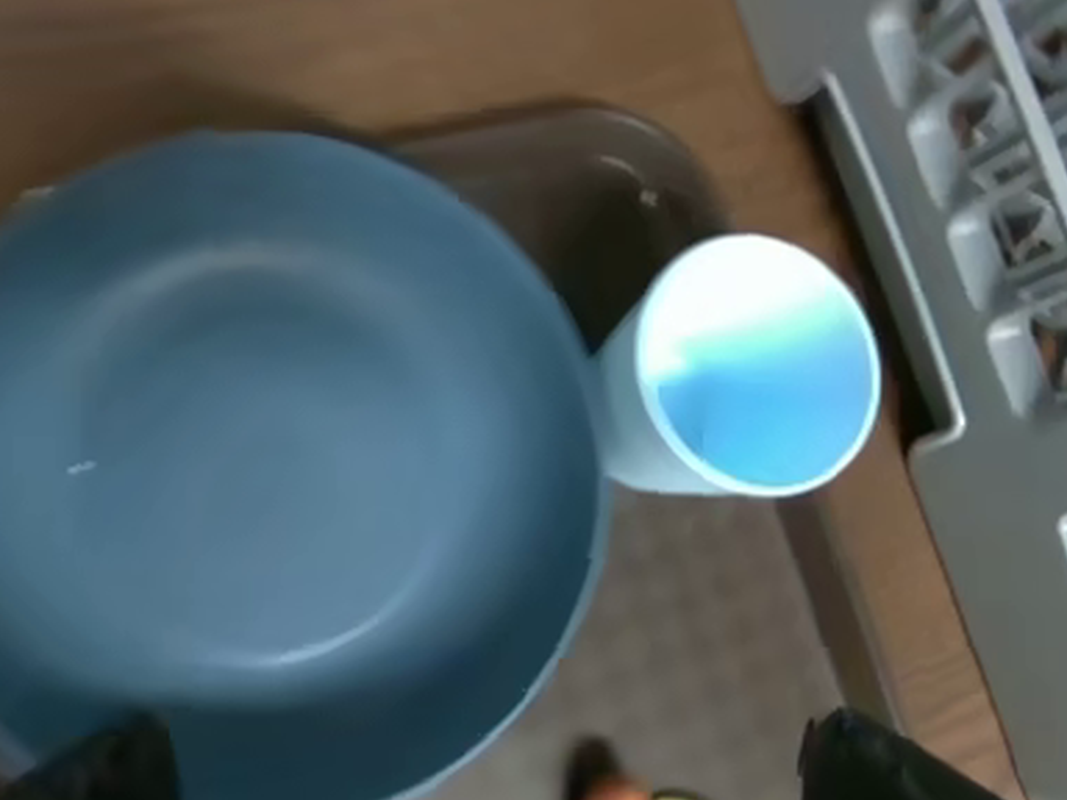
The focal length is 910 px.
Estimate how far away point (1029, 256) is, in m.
0.300
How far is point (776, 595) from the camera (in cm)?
34.0
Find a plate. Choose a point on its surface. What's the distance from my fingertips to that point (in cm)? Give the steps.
Where the fingertips would meet: at (478, 757), depth ≈ 9.5 cm
Plate: at (245, 465), depth ≈ 30.0 cm
Forward = object depth - fingertip depth = 30.0 - 9.5 = 20.5 cm
Right of the fingertips ≈ -7.9 cm
Down from the fingertips ≈ -2.5 cm
Straight-line distance = sqrt(forward^2 + right^2 + down^2) = sqrt(20.5^2 + (-7.9)^2 + (-2.5)^2) = 22.1 cm
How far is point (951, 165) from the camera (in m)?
0.315
